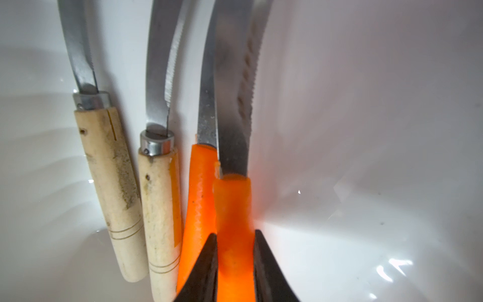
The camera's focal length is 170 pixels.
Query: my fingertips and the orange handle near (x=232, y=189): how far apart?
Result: 0.04 meters
